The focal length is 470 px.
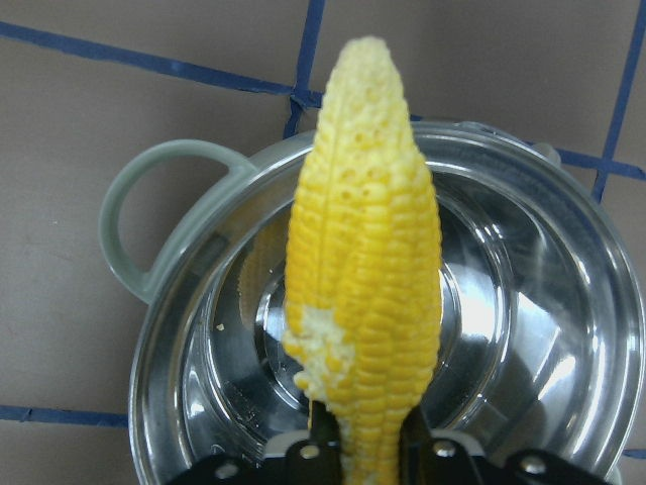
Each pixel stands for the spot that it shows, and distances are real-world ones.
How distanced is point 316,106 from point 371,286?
217 mm

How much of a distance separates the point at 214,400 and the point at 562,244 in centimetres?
20.3

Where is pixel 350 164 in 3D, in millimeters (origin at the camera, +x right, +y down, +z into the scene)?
(7, -21, 122)

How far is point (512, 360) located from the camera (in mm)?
296

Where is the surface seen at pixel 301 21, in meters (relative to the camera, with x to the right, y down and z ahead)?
(-0.016, -0.143, 0.300)

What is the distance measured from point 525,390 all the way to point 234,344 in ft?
0.580

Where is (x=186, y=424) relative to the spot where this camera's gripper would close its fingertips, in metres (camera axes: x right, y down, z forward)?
(-0.074, 0.022, 0.045)

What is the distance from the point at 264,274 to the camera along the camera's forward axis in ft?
0.906

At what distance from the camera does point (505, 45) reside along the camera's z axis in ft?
1.076

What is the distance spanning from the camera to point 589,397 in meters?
0.243

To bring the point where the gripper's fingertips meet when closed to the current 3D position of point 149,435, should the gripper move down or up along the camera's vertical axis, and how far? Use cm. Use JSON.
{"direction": "down", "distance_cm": 2.0}

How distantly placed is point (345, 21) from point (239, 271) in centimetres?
17.6

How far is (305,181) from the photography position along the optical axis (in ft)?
0.426

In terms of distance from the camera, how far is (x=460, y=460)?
0.354ft

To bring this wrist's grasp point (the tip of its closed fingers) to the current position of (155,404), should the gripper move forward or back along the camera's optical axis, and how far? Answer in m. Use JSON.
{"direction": "forward", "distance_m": 0.031}

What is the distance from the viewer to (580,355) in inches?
9.76

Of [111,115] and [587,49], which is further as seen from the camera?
[587,49]

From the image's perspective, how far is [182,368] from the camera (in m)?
0.197

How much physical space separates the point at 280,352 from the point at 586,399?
0.172m

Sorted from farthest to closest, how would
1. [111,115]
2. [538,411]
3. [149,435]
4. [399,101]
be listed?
[111,115]
[538,411]
[149,435]
[399,101]

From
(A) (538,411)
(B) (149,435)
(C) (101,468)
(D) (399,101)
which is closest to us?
(D) (399,101)

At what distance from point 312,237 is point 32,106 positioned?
0.246 metres

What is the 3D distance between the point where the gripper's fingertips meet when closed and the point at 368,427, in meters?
0.034

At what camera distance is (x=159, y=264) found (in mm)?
191

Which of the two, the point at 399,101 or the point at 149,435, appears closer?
the point at 399,101

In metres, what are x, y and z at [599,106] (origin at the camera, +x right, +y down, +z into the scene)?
(0.204, -0.103, 0.349)

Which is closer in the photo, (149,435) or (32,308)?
(149,435)
